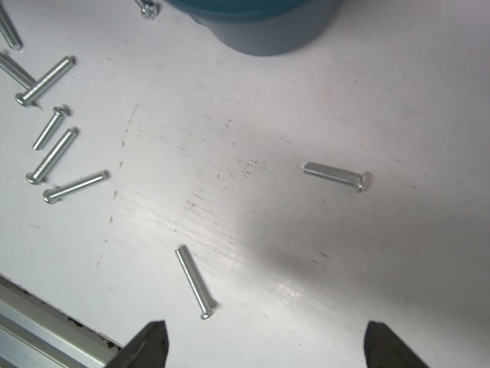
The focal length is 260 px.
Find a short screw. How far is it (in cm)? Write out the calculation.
Position in the image: (55, 73)
Edge pixels: (19, 103), (75, 60)
Span in the image = sqrt((75 - 19)^2 + (103 - 60)^2) = 71 px
True span: about 4.4 cm
Distance from the camera = focal length * true span / span in the image = 260 * 4.4 / 71 = 16.1 cm
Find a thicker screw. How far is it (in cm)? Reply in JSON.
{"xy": [206, 302], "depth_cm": 16.1}
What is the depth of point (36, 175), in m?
0.17
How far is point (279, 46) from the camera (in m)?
0.13
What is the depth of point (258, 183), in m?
0.15
